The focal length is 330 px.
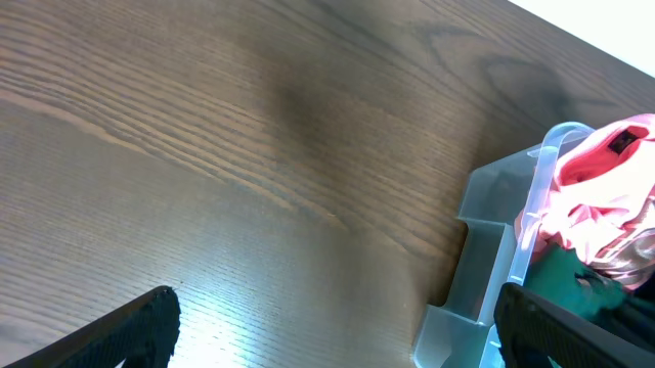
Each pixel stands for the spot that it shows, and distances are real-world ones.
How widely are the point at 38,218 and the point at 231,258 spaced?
0.181 metres

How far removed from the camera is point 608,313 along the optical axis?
25.0 cm

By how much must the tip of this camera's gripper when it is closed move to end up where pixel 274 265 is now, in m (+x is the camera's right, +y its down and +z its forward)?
(-0.056, 0.050, 0.251)

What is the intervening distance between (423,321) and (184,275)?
0.261 meters

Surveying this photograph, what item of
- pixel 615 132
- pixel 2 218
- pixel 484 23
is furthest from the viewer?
pixel 484 23

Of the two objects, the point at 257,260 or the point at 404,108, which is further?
the point at 404,108

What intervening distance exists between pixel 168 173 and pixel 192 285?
0.115 meters

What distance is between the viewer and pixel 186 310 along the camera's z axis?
1.071 feet

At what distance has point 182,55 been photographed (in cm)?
34.6

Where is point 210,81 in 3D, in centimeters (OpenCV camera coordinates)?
(-12.5, -10.9, 34.9)

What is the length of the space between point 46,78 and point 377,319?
41.4 cm

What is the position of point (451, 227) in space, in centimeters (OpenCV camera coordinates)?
(14.3, 5.0, 38.8)

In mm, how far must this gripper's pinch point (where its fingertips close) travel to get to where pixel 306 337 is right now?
282

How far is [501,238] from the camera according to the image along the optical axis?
28.0 cm

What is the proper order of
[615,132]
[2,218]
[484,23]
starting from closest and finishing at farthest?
[615,132] → [2,218] → [484,23]

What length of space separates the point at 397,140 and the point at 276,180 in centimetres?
14.5

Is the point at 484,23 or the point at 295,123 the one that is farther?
the point at 484,23

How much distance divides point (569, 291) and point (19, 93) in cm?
50.0

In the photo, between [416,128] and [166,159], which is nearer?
[166,159]

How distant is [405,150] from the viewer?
385mm

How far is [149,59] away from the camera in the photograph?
1.112 ft

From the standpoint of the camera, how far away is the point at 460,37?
411 mm

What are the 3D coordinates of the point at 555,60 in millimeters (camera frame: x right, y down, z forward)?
(299, -165, 435)

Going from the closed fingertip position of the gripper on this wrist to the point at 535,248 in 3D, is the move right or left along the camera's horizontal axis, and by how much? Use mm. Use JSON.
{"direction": "right", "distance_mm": 165}

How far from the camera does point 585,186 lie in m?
0.251

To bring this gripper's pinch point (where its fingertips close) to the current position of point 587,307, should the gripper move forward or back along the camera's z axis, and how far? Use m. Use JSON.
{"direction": "forward", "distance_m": 0.144}

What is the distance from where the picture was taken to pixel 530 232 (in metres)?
0.255
